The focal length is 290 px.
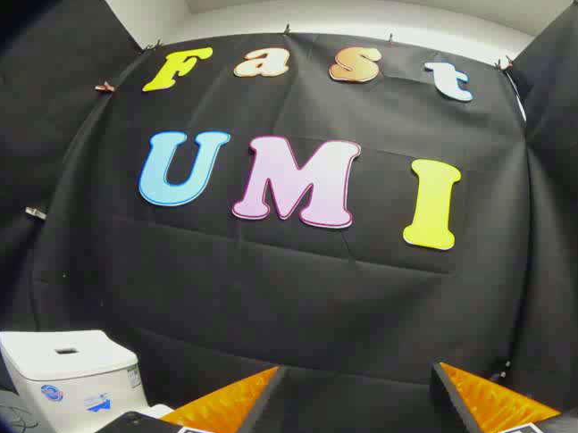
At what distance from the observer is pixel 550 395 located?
1.217 feet

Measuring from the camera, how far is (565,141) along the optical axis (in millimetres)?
558

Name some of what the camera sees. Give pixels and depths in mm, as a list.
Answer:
- black cloth wall (320,306): 773 mm

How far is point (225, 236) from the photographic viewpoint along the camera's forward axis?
89.7 cm

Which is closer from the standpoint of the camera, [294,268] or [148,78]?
[294,268]

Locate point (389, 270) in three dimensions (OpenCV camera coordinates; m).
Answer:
(0.274, 0.169, 0.762)

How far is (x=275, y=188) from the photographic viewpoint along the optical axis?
908 mm

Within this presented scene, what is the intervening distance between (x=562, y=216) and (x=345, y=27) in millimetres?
1346

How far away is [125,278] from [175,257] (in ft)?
0.84

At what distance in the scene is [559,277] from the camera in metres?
0.52

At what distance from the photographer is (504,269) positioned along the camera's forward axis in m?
0.68

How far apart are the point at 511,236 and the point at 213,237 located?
0.93m

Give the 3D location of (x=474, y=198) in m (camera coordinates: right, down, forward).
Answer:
(0.563, -0.078, 0.771)

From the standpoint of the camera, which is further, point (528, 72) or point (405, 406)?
point (528, 72)

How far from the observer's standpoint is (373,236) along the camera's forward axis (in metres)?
0.80

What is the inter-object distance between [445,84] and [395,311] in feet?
3.23

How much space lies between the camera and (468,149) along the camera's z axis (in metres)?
0.82
